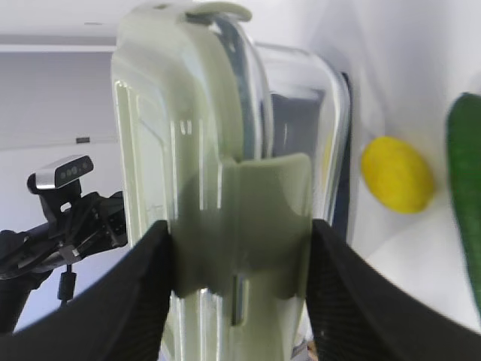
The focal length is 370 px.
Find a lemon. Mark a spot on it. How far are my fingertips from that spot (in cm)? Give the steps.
Where the fingertips would meet: at (238, 244), depth ≈ 12.1 cm
Lemon: at (398, 176), depth ≈ 28.1 cm
Forward = object depth - fingertip depth = 28.1 - 12.1 = 16.0 cm
Right of the fingertips ≈ 12.0 cm
Down from the fingertips ≈ -1.9 cm
Total distance = sqrt(forward^2 + right^2 + down^2) = sqrt(16.0^2 + 12.0^2 + (-1.9)^2) = 20.1 cm
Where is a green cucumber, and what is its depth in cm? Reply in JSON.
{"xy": [464, 116], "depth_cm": 23.5}
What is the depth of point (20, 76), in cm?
112.7
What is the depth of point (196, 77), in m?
0.085
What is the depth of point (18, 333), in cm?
6.2
